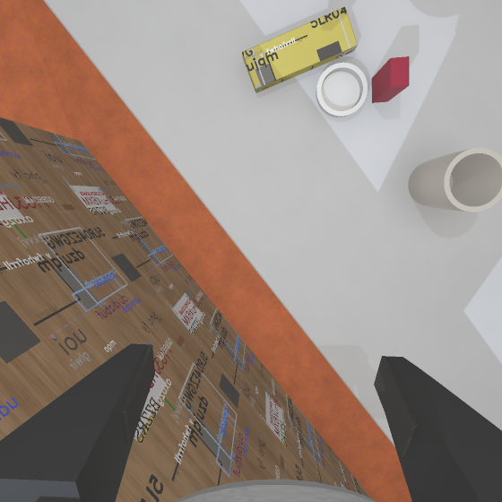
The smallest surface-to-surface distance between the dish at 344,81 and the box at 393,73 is 8 millimeters.
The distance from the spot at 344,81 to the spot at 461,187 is 166 millimeters.
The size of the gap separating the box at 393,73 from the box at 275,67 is 33 millimeters.
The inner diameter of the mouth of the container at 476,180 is 46 millimeters.
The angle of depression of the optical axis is 81°.
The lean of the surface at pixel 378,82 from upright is 0°.
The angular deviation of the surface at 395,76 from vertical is 88°.
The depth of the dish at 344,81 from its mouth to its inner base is 9 millimeters.
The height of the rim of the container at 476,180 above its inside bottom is 77 millimeters.
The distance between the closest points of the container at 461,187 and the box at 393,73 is 74 millimeters.
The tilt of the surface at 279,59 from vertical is 90°.
